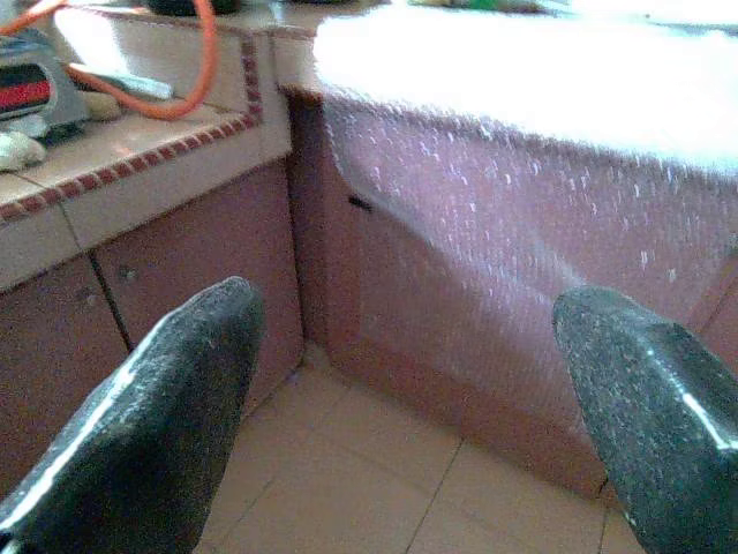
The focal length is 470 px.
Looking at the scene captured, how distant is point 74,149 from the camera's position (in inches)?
23.35

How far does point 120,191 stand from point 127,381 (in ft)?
1.95

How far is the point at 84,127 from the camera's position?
2.116ft

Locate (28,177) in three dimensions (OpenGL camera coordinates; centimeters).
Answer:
(-38.4, 10.7, -52.6)

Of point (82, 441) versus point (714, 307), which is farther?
point (714, 307)

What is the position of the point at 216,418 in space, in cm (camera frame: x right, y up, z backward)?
(-2.4, -2.3, -7.4)

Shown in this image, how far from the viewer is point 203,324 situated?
2.97 inches

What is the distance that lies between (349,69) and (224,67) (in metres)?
0.22

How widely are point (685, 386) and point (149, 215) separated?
2.155 ft

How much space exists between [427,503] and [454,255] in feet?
1.76

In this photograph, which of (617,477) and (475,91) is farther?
(475,91)

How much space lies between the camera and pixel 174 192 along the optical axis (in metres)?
0.64

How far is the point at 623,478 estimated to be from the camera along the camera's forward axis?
0.07 m

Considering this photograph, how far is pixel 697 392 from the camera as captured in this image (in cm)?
6.1

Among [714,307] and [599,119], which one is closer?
[599,119]

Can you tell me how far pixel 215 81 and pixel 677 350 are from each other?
0.72 meters

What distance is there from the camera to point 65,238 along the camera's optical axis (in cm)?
54.9

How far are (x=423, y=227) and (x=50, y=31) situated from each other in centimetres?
69.5

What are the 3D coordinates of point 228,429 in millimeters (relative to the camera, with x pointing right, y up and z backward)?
(-24, -27, -80)

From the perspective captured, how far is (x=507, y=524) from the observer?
864 mm

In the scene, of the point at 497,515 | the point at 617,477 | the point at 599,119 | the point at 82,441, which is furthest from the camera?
the point at 497,515

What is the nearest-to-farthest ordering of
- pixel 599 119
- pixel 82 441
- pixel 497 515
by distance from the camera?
pixel 82 441, pixel 599 119, pixel 497 515

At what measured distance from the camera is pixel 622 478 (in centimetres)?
7.5
